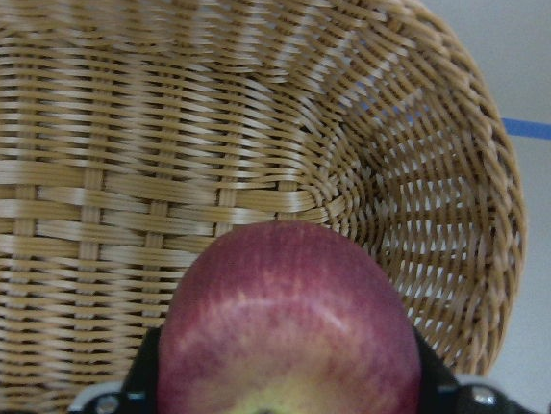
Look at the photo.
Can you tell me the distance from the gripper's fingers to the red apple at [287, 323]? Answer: Estimated at 5.7 centimeters.
